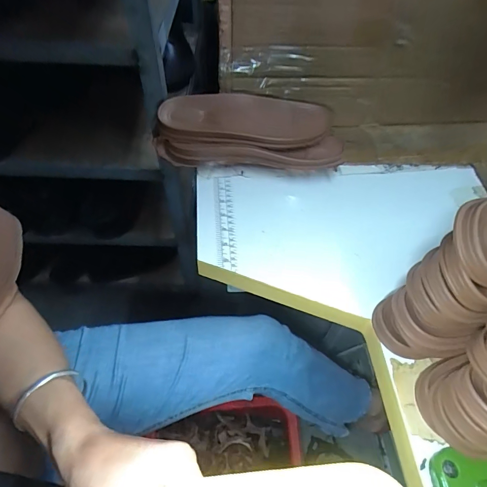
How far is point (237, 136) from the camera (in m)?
0.533
